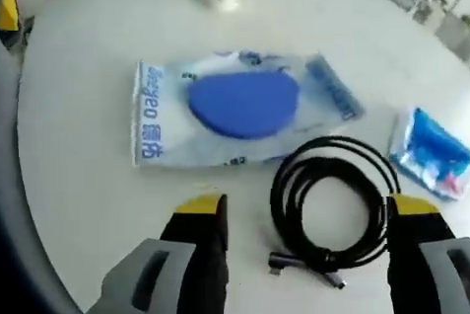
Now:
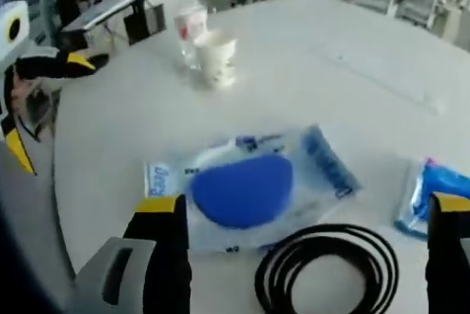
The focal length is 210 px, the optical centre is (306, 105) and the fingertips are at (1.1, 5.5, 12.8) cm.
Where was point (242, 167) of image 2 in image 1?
[245, 79]
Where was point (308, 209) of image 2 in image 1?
[315, 127]
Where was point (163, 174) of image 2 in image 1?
[156, 74]
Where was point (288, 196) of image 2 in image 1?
[293, 113]
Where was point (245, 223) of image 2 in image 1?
[247, 133]
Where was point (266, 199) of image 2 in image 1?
[271, 113]
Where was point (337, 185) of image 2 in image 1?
[343, 108]
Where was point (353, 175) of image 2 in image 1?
[358, 102]
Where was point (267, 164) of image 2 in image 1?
[272, 80]
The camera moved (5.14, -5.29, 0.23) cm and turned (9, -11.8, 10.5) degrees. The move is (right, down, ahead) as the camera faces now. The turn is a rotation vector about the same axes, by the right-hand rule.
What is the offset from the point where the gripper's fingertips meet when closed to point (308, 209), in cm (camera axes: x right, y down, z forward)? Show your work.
Match in image 1: (315, 127)
Lens distortion: significant, but it mostly cancels in the depth
Without the rotation = (315, 127) rotated by (-9, 11.8, -10.5) degrees = (367, 156)
Parallax in x = 367 - 308 = 59 px
Pixels from centre = 367 - 306 = 61 px
Depth = (focal length * move right - pixels from centre * move ahead) / parallax = (210 * 5.14 - 61 * 0.23) / 59 = (1079.4 - 14.03) / 59 = 1065.37 / 59 = 18.1 cm
Right of the camera ≈ 0.2 cm
Down from the camera ≈ 9.8 cm
Offset = (right, down, depth) - fingertips = (0.2, 9.8, 18.1) - (1.1, 5.5, 12.8) = (-0.9, 4.3, 5.3) cm
Would the fingertips close on that exact spot? no
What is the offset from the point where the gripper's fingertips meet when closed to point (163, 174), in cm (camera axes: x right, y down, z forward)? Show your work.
Match in image 1: (156, 74)
Lens distortion: too large to triangulate
Depth by eye ≈ 17.7 cm
Right of the camera ≈ -15.3 cm
Down from the camera ≈ 7.3 cm
Offset = (right, down, depth) - fingertips = (-15.3, 7.3, 17.7) - (1.1, 5.5, 12.8) = (-16.4, 1.8, 4.9) cm
Would the fingertips close on that exact spot? no
